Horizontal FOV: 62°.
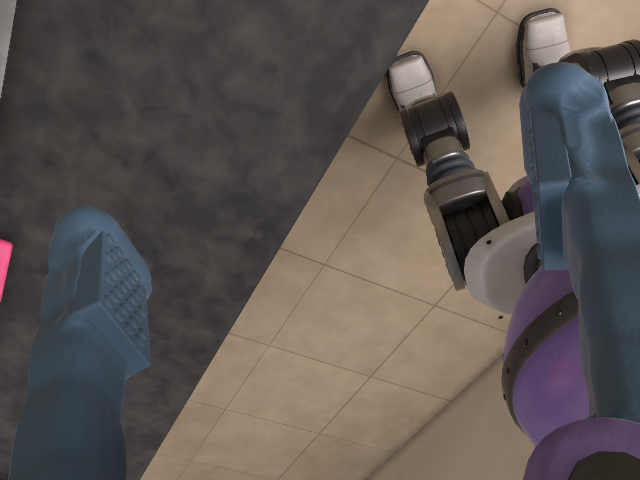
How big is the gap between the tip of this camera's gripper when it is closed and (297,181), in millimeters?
571

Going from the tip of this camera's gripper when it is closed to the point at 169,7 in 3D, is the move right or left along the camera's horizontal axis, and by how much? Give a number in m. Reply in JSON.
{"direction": "left", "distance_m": 0.158}

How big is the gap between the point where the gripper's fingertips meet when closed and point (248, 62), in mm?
509

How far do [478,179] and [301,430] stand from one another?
1753 mm

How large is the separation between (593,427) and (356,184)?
1537mm

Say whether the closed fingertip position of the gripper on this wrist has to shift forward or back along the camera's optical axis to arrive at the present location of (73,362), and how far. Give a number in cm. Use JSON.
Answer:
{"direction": "back", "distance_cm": 3.8}

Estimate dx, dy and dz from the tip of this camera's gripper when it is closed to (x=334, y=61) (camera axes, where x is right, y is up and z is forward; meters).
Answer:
(0.018, 0.190, 0.469)

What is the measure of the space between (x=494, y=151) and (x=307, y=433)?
5.005ft

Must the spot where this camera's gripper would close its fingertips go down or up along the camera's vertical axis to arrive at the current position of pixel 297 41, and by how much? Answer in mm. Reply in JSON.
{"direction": "up", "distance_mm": 207}

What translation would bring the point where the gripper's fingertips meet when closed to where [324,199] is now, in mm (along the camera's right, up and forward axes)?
(15, 109, 1475)

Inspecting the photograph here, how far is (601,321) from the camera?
0.07 metres

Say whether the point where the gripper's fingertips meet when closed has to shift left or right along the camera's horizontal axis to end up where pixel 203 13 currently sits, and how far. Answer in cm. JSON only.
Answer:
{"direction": "left", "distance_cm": 12.3}

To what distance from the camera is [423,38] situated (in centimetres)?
132.3

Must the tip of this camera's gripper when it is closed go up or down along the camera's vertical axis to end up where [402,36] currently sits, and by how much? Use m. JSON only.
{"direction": "up", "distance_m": 0.213}

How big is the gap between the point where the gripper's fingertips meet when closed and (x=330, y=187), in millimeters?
1456

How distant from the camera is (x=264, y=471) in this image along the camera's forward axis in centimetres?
258.0

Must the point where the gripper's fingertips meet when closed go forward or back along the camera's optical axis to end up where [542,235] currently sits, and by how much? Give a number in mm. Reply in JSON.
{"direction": "back", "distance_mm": 36}

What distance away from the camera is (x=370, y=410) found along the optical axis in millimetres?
2299

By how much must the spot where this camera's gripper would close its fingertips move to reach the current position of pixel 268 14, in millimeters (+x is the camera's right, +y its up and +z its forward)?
(-54, 229, 435)

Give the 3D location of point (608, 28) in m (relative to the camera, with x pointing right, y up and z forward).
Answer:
(0.721, 0.529, 1.325)
